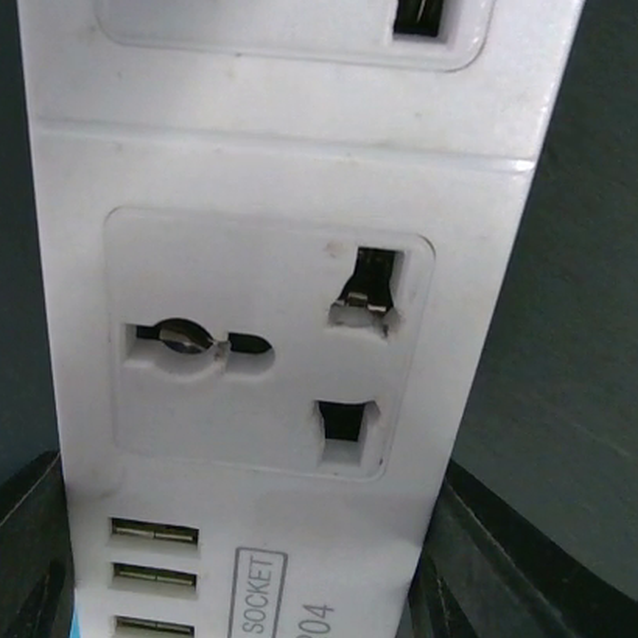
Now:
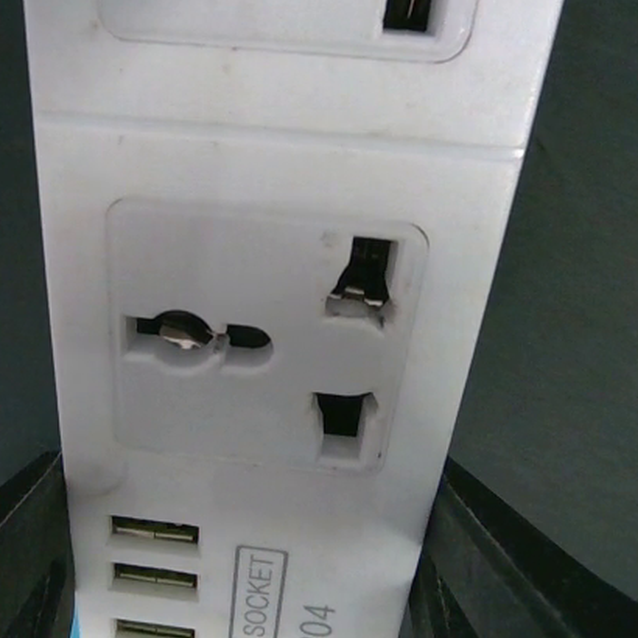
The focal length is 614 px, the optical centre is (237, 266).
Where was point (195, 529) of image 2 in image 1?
moved
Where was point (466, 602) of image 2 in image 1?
on the gripper
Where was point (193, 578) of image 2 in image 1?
moved
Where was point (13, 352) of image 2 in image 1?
out of view
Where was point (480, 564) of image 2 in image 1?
on the gripper
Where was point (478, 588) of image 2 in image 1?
on the gripper
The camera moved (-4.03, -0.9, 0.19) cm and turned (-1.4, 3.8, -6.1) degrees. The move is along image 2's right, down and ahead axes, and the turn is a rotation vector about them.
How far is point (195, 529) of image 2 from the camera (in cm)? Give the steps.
Same point in image 1: it moved, so can't triangulate
Depth by eye ≈ 9.0 cm
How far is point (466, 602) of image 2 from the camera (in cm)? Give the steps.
Same point in image 1: it moves with the camera, so can't triangulate
Depth by eye ≈ 7.4 cm
